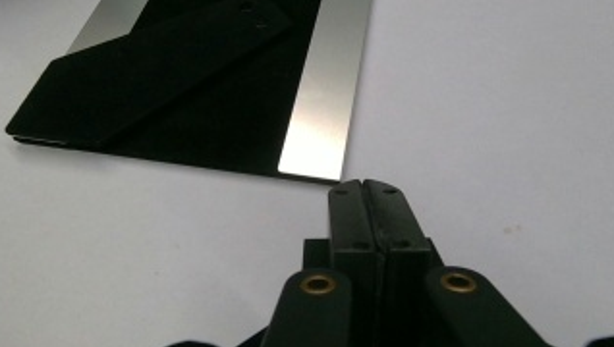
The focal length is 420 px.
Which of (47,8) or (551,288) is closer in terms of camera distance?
(551,288)

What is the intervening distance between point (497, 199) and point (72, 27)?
24.8 cm

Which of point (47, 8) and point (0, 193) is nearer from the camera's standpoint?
point (0, 193)

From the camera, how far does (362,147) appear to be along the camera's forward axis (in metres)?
0.199

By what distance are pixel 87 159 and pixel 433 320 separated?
186mm

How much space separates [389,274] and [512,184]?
0.137 meters

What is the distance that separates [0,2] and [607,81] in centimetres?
34.9

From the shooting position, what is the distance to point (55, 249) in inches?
7.02

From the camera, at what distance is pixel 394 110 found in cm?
20.9

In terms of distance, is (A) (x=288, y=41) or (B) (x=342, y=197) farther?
(A) (x=288, y=41)

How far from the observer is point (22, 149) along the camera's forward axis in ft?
0.676

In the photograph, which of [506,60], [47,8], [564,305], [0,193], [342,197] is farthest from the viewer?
[47,8]

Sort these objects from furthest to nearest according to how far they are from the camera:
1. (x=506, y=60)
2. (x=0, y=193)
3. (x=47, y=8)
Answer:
(x=47, y=8), (x=506, y=60), (x=0, y=193)

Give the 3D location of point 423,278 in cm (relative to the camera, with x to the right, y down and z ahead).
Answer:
(2.0, 1.8, 7.2)

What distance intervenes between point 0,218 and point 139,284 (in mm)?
73

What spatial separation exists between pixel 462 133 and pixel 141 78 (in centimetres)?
16.3

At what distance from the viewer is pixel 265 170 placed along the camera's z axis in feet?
0.625

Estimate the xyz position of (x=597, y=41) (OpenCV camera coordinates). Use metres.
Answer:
(0.164, -0.075, 0.230)

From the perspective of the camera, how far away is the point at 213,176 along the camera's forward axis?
0.193 metres

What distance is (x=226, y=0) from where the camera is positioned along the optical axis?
0.252 metres

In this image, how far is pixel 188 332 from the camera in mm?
158

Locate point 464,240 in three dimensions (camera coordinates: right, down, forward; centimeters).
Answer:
(6.6, 2.8, 17.3)

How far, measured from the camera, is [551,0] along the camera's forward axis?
24.8 cm
